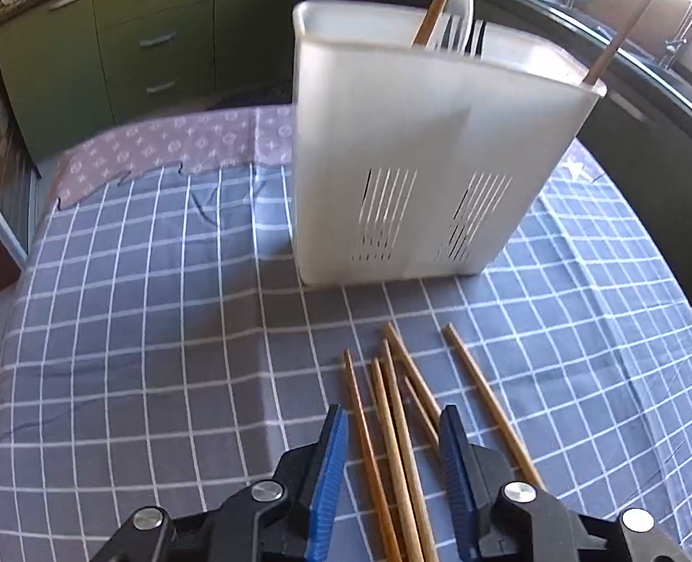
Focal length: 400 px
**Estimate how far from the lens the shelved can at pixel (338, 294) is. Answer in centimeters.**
not in this picture

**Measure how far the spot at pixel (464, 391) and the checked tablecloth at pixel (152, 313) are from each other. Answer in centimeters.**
20

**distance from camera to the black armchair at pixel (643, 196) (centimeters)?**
not in frame

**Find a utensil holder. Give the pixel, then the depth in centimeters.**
(427, 159), 17 cm

